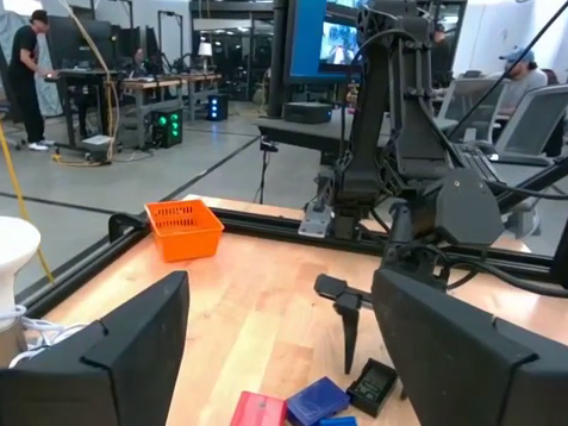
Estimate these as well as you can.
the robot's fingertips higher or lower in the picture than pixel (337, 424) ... higher
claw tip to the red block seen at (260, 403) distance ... 12 in
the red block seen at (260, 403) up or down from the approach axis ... down
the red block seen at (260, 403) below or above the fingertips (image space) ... below
